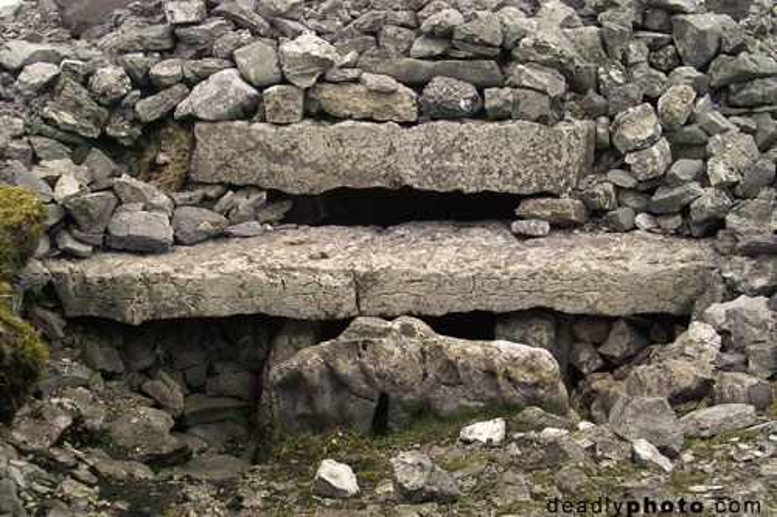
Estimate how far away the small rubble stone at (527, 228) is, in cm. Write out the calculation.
Opposite edges: (510, 228), (550, 228)
Real size ≈ 31.2 cm
Size in the image = 550 − 510 = 40 px
Focal length ≈ 1010 px
Distance = focal length × real size / size in the image = 1010 × 31.2 / 40 = 787.8 cm
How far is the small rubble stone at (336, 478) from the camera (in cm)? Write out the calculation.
Opposite edges: (312, 487), (359, 487)
Real size ≈ 25.6 cm
Size in the image = 359 − 312 = 47 px
Distance = focal length × real size / size in the image = 1010 × 25.6 / 47 = 550.1 cm
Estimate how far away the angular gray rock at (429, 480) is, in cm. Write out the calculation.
Opposite edges: (392, 481), (458, 481)
Real size ≈ 34.0 cm
Size in the image = 458 − 392 = 66 px
Distance = focal length × real size / size in the image = 1010 × 34.0 / 66 = 520.3 cm
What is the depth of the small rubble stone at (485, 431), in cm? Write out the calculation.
Opposite edges: (459, 438), (506, 429)
Real size ≈ 28.7 cm
Size in the image = √((506 − 459)² + (438 − 429)²) = 48 px
Distance = focal length × real size / size in the image = 1010 × 28.7 / 48 = 603.9 cm
